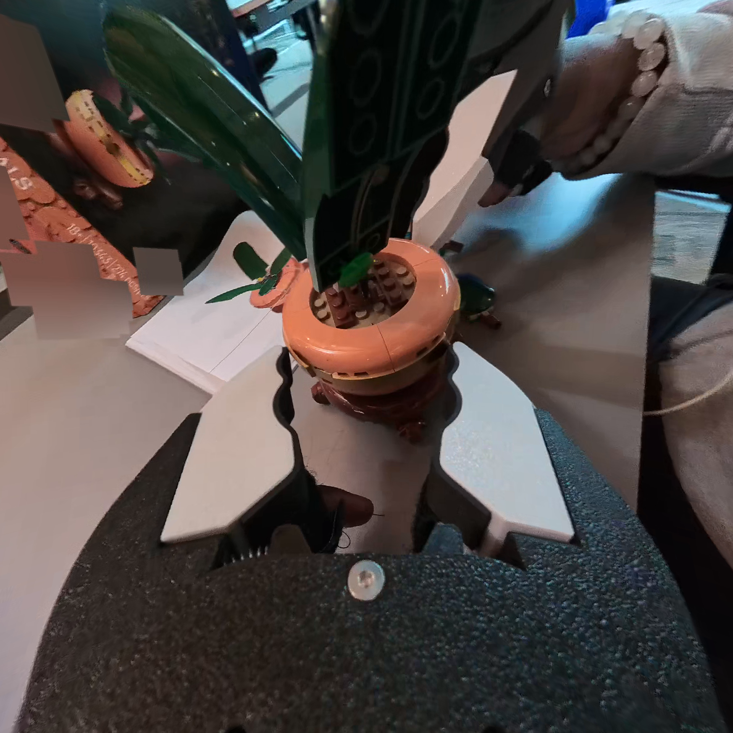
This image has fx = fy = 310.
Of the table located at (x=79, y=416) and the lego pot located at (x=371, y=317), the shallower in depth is the lego pot.
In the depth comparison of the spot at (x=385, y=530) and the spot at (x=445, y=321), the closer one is the spot at (x=445, y=321).
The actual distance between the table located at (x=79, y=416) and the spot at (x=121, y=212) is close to 17.1 cm.
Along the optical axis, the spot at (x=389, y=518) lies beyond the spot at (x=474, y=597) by 10.0 cm.
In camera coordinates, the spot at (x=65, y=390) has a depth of 26.2 cm.
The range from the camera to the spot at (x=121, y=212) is 25.9 cm.
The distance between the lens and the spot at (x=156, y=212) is 28.2 cm.
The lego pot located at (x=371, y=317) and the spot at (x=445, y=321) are 3.0 cm apart.
